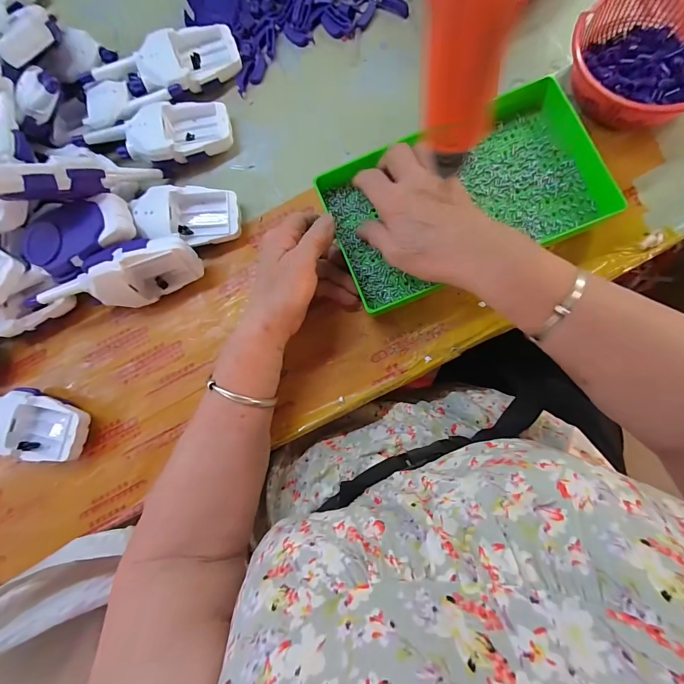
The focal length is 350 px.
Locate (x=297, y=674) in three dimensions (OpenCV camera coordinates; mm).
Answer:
(-19, 145, 152)

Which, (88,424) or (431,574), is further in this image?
(88,424)

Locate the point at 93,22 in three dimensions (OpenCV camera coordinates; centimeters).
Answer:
(-31.1, -40.0, 43.9)

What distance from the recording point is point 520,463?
0.665ft

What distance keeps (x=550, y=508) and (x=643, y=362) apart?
13.9 cm

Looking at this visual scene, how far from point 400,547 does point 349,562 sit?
0.030 metres

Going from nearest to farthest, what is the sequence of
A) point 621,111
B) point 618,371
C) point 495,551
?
point 495,551 → point 618,371 → point 621,111

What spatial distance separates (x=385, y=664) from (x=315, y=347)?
25.4cm

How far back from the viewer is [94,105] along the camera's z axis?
1.278 feet

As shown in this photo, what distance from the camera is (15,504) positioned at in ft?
1.223

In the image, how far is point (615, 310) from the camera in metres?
0.240

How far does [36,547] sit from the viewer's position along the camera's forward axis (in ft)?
1.187

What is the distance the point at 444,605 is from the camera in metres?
0.158

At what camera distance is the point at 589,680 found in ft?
0.399

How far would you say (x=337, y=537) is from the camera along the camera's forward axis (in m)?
0.207

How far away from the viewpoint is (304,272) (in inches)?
11.68

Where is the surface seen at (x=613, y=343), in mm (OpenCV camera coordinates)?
(189, 1, 243)

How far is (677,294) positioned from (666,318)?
0.402m

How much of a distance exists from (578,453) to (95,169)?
0.545 m

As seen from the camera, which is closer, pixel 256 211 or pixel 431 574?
pixel 431 574

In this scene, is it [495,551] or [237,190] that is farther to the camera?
[237,190]

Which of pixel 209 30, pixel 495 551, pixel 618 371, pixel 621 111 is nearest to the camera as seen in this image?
pixel 495 551

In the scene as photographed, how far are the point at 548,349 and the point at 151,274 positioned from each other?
1.208ft
